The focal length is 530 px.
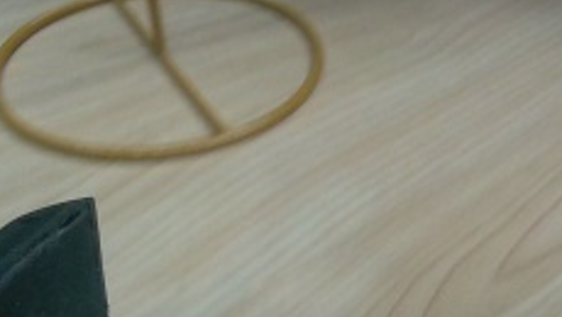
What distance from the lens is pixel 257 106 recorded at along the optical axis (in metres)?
0.24

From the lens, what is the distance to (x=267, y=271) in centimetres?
17.3

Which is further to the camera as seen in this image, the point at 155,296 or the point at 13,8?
the point at 13,8

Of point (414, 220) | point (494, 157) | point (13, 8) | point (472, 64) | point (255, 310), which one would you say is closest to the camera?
point (255, 310)

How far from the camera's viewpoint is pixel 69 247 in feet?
0.26

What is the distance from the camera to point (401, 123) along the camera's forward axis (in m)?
0.23

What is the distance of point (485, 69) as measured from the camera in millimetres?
269

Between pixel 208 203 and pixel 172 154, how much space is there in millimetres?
33

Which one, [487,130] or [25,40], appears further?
[25,40]

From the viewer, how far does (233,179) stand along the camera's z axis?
20.8 centimetres

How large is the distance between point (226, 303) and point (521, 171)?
0.424ft

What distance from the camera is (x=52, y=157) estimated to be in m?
0.22

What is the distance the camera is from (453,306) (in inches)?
6.31

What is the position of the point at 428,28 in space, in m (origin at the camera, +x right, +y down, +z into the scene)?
(0.083, -0.073, 0.302)

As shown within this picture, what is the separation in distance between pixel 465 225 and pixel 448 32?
5.83 inches

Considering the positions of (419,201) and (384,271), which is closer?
(384,271)

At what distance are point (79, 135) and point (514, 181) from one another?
179mm

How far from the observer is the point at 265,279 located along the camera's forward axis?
0.559 feet

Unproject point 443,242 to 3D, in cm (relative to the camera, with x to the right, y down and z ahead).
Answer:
(5.7, 2.9, 18.1)

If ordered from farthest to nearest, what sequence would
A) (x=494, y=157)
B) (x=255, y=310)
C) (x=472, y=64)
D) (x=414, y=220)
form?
(x=472, y=64)
(x=494, y=157)
(x=414, y=220)
(x=255, y=310)

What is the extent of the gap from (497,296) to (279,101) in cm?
13.0

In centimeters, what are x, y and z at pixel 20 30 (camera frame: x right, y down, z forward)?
(-13.8, -6.7, 29.5)

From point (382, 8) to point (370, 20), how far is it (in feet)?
0.06
